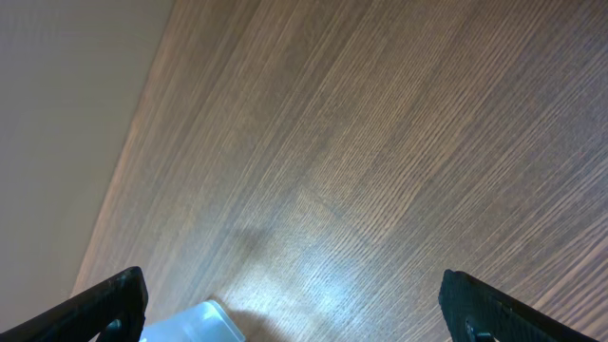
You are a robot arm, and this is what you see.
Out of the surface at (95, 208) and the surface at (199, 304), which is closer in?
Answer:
the surface at (199, 304)
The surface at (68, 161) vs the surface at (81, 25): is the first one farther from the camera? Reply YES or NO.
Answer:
YES
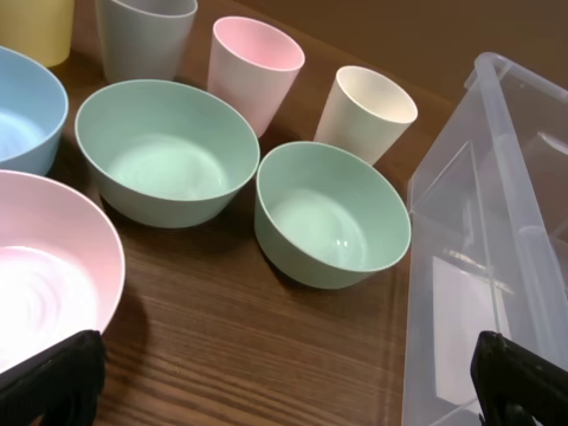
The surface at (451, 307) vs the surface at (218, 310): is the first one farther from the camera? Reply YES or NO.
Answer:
YES
